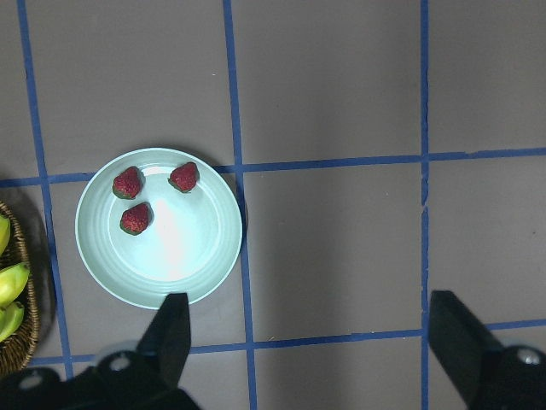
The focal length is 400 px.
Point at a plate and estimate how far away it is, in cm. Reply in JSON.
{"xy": [186, 252], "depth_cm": 49.7}
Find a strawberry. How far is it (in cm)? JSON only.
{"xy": [184, 177], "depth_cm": 46.1}
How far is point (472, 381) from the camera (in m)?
0.11
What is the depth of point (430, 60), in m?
0.49
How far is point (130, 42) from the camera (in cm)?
46.8
